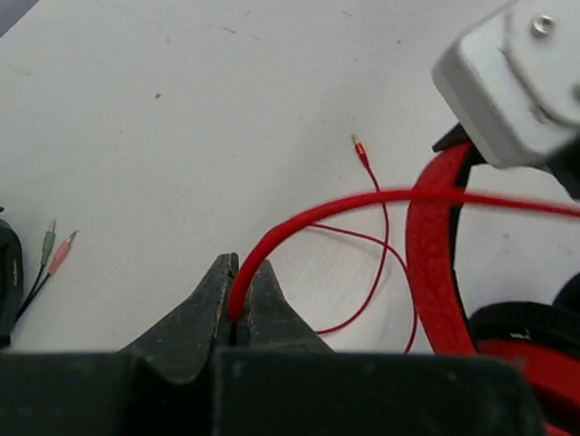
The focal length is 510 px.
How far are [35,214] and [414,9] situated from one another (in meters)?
0.462

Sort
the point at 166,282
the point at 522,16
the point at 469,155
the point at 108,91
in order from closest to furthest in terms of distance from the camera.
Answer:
the point at 522,16
the point at 469,155
the point at 166,282
the point at 108,91

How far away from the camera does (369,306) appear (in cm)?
45.7

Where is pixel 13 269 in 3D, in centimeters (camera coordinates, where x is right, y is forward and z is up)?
(-24.7, 44.1, -4.6)

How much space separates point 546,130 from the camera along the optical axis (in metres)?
0.136

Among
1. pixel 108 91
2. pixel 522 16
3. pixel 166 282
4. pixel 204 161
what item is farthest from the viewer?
pixel 108 91

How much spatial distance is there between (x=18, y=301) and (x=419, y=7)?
514 millimetres

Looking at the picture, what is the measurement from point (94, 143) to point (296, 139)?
0.702ft

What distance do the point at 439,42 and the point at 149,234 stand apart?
1.198ft

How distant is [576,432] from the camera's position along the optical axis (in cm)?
24.1

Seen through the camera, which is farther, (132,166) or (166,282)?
(132,166)

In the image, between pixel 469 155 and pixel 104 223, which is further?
pixel 104 223

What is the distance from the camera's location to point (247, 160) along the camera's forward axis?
0.513 m

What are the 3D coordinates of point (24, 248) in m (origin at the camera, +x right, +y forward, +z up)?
(-0.264, 0.490, -0.030)

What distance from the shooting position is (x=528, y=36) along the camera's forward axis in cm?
13.2

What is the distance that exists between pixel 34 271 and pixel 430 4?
504 millimetres

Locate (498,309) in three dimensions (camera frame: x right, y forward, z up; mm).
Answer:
(109, 272, -48)

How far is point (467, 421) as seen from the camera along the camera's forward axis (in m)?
0.033

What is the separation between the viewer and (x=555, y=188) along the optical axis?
0.487 meters

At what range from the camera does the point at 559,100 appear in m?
0.132

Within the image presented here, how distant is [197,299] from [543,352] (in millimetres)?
204

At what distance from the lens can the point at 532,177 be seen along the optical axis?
1.615 ft

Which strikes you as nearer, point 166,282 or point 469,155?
point 469,155
